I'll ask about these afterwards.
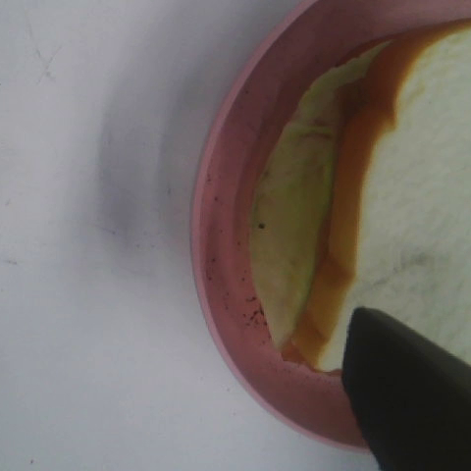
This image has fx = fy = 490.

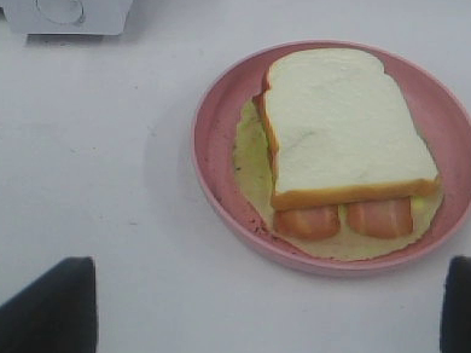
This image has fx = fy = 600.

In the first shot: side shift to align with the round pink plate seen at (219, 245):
1.0 inches to the right
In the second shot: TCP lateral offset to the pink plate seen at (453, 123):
5.6 inches to the right
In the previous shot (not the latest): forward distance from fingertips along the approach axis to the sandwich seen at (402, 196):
2.6 inches
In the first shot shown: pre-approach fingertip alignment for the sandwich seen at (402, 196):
3.4 inches to the right, 0.6 inches up
